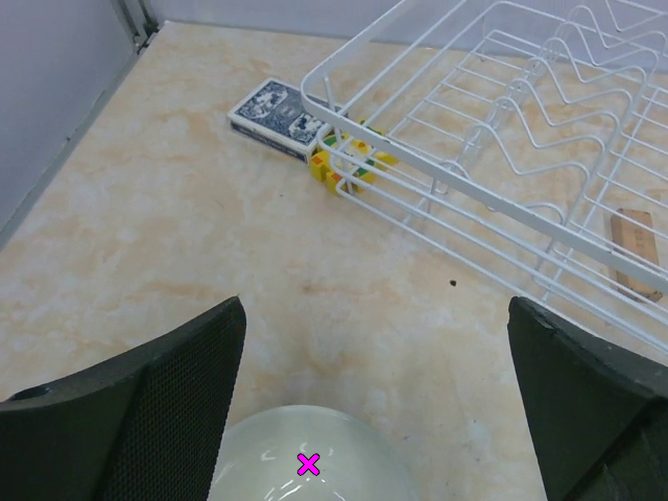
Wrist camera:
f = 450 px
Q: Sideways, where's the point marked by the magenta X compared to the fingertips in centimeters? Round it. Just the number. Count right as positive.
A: -3
